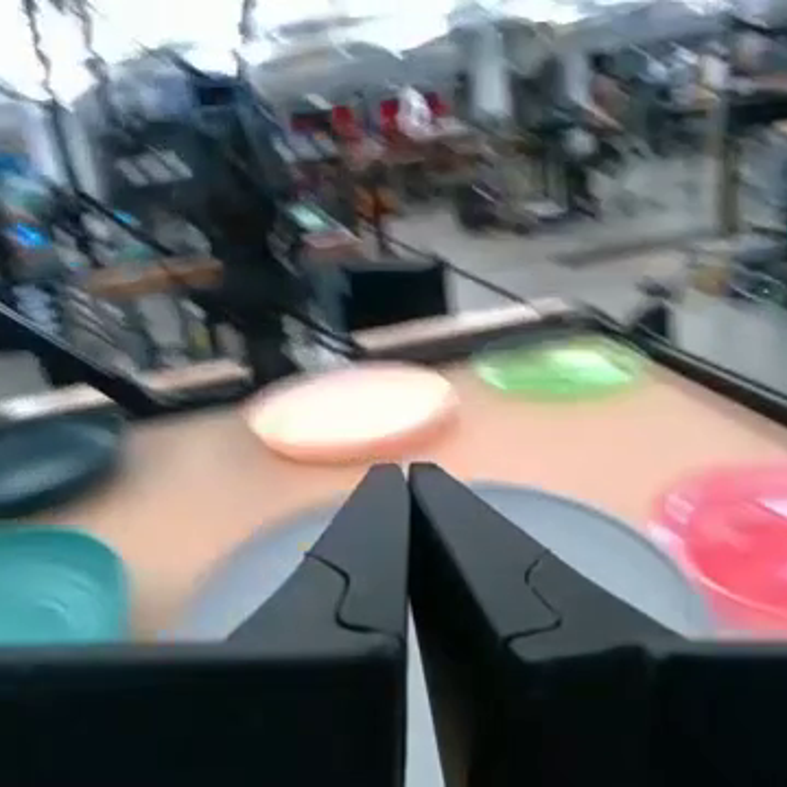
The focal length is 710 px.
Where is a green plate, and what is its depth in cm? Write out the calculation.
Location: (558, 368)
Endpoints: (480, 374), (641, 364)
Apparent size = √((641 - 480)² + (374 - 364)²) = 161 px
Real size ≈ 15.1 cm
Depth = focal length · real size / apparent size = 710 · 15.1 / 161 = 66.6 cm
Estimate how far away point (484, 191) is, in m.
4.58
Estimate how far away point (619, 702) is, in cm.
4.3
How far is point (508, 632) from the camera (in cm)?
6.1
